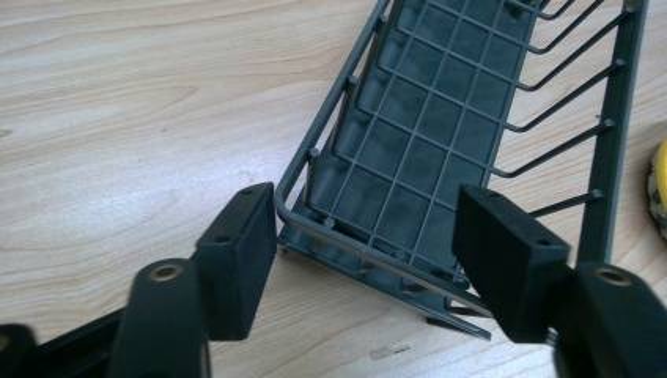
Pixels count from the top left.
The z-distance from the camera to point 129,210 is 18 centimetres.
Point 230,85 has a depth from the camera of 21 centimetres.
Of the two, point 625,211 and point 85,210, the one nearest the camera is point 85,210.
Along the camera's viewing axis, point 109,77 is 20 centimetres out.
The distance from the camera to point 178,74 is 21 centimetres.
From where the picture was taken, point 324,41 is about 23 centimetres away.
